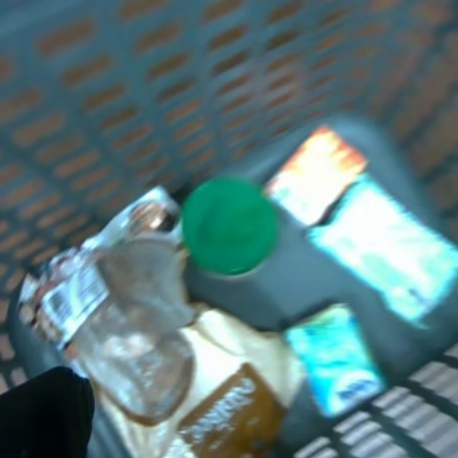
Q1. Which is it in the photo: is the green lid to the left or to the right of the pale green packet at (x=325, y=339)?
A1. left

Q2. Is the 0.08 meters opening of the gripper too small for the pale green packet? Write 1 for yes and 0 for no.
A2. 0

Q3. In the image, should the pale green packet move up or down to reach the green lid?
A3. up

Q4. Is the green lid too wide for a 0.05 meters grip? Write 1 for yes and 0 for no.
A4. 1

